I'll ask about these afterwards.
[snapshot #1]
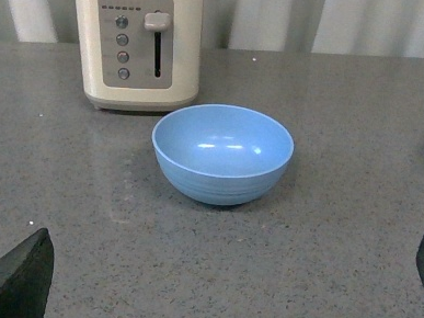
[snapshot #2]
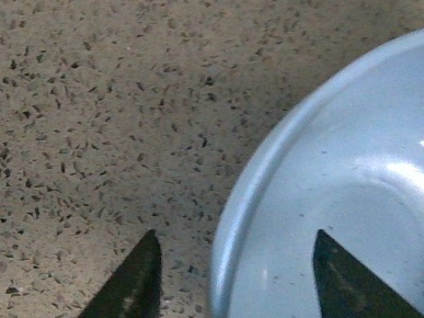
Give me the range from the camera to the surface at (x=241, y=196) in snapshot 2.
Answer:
0.085 meters
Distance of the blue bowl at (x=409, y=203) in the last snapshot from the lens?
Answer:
0.149 meters
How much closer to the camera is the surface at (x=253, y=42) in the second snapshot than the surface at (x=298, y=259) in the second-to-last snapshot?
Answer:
0.218 meters
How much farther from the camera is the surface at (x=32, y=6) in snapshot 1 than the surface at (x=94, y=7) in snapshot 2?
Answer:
0.599 meters
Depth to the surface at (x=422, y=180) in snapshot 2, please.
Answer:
0.147 meters
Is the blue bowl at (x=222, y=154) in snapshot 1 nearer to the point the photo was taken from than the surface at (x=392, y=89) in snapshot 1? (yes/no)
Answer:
yes
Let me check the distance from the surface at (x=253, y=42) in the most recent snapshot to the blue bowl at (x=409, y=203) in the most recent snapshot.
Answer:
0.075 meters
